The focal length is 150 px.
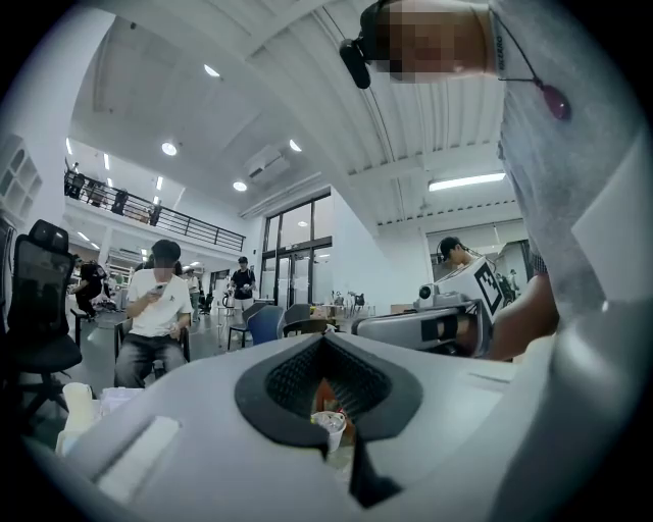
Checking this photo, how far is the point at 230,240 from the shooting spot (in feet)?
20.58

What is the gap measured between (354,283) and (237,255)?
5.36 m

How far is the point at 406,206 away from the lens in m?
2.83

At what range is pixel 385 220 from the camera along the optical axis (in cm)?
346.2

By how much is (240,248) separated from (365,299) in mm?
5925

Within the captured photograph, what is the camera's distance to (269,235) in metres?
6.64

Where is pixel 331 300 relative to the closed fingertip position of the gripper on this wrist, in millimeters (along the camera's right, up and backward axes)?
(200, -936, -3363)

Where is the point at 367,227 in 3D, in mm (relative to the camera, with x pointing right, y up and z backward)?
(1003, 652, -3269)

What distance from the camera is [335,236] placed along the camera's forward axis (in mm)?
4377

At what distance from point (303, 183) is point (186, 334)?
17.759ft

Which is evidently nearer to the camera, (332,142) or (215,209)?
(332,142)

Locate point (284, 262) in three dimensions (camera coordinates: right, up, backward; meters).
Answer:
(-1.448, -0.193, -5.789)

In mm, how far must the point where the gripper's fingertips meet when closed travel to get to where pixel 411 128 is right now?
2121

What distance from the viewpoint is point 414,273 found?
3144mm

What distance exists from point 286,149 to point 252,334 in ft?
17.83

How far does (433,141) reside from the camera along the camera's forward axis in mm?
1356

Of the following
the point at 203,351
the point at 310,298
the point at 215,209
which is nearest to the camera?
the point at 203,351

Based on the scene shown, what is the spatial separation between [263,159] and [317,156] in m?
3.84

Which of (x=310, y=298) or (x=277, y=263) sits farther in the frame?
(x=277, y=263)

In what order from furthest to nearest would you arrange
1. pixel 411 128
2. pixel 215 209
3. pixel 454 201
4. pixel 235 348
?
pixel 215 209 → pixel 454 201 → pixel 235 348 → pixel 411 128

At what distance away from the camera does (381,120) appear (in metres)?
1.24

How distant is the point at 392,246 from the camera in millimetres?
3525

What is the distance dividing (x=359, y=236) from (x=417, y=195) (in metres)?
1.82

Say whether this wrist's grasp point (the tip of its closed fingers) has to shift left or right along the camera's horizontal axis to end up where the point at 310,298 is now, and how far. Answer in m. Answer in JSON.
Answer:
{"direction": "left", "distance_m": 0.368}

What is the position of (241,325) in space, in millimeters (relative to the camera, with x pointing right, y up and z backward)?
(-1236, -1050, -2094)

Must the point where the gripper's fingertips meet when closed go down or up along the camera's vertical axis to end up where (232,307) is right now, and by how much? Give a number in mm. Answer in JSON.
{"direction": "down", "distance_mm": 812}

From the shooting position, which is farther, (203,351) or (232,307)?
(232,307)
